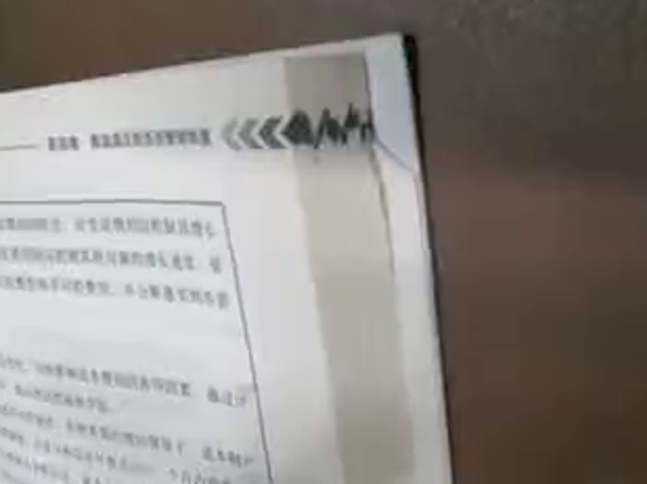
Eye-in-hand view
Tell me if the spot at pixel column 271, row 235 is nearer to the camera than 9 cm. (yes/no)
No
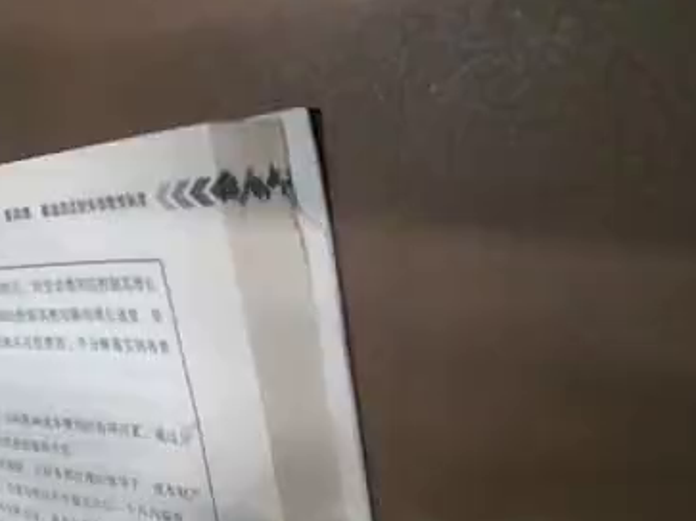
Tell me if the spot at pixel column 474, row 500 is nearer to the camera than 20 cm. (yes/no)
Yes
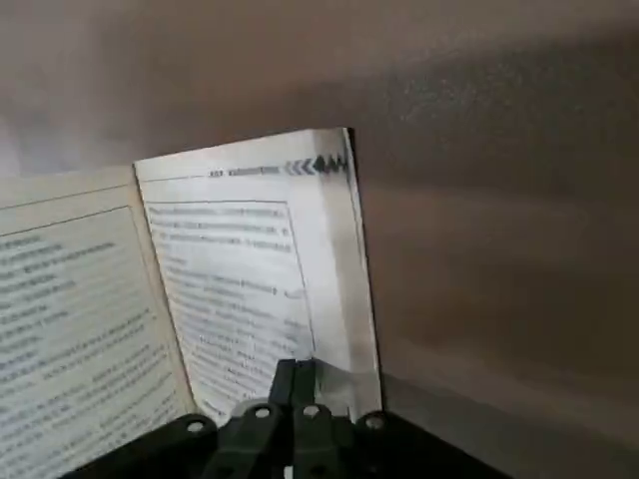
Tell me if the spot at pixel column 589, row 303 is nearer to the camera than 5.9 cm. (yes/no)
No
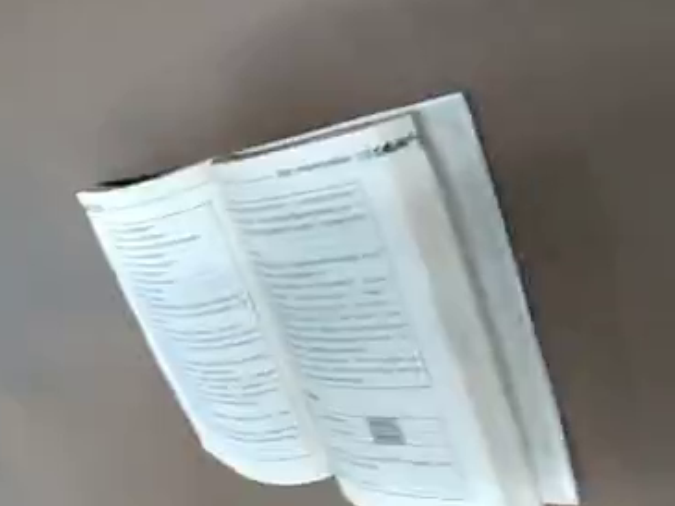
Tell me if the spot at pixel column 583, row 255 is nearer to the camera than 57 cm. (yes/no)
Yes
